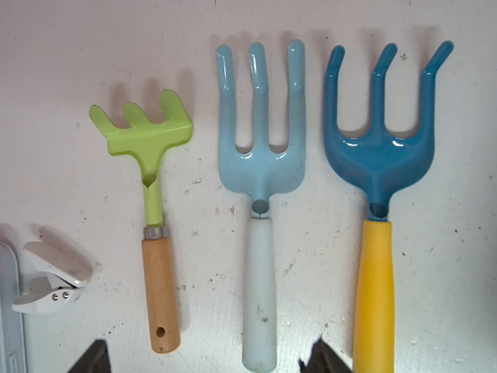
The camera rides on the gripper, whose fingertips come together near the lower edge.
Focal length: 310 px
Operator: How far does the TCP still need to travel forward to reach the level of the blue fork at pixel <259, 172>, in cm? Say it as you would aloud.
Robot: fifteen centimetres
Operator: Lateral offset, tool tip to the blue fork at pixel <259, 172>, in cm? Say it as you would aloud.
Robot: right four centimetres
